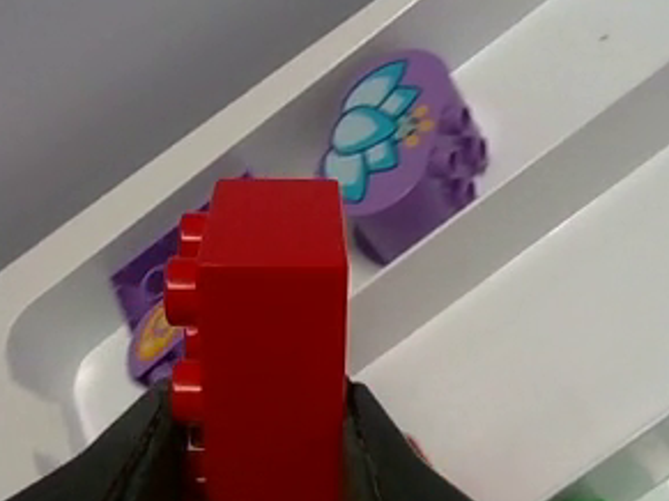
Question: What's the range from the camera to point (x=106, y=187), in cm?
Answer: 42.2 cm.

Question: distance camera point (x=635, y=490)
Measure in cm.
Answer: 21.7 cm.

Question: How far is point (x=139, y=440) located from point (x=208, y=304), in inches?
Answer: 0.8 in.

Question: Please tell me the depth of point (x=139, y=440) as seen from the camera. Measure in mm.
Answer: 113 mm.

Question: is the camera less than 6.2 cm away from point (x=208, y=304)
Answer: No.

